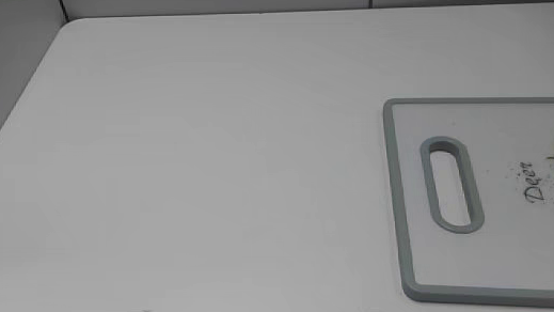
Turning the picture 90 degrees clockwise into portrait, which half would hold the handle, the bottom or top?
bottom
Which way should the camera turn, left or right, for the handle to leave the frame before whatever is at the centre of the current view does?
left
